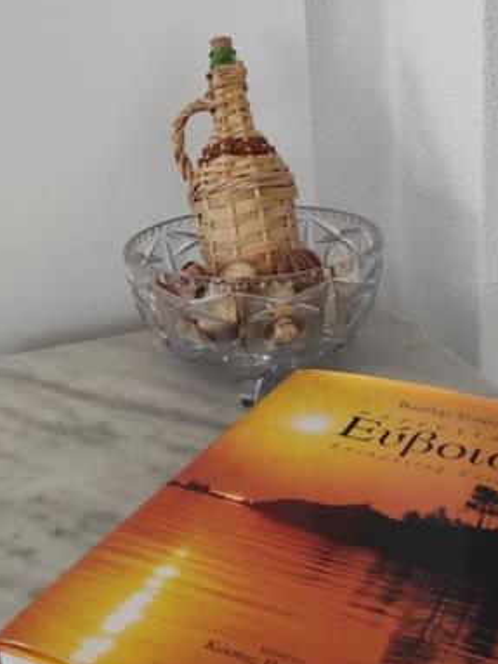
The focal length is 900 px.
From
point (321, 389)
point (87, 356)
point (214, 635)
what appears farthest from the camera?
point (87, 356)

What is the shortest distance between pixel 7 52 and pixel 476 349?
49cm

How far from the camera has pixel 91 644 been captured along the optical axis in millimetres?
407

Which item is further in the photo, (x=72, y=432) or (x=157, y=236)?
(x=157, y=236)

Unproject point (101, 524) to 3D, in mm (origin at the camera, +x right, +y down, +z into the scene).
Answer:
(-85, 111, 539)

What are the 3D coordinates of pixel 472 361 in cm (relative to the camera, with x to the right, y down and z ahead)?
(21, 3, 84)

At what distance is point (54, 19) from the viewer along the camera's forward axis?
0.76 metres

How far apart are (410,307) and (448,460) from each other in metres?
0.41

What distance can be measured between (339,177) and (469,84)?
193 mm

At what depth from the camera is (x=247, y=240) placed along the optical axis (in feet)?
2.20

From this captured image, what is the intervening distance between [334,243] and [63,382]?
0.27 meters

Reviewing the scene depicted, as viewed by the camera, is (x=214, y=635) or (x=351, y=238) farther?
(x=351, y=238)

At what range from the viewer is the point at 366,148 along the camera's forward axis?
2.93ft

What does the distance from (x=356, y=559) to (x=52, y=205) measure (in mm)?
496

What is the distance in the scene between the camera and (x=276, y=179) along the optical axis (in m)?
0.68

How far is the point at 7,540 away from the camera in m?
0.53

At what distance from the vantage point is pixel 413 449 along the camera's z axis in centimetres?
53

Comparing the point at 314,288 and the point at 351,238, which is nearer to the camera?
the point at 314,288

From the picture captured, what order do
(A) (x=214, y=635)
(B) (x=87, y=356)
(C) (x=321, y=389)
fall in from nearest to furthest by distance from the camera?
(A) (x=214, y=635) < (C) (x=321, y=389) < (B) (x=87, y=356)

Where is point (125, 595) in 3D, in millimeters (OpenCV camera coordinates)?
(-57, 123, 436)

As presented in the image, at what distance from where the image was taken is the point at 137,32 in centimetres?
79

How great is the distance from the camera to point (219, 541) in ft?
1.53

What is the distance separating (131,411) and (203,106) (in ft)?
0.78
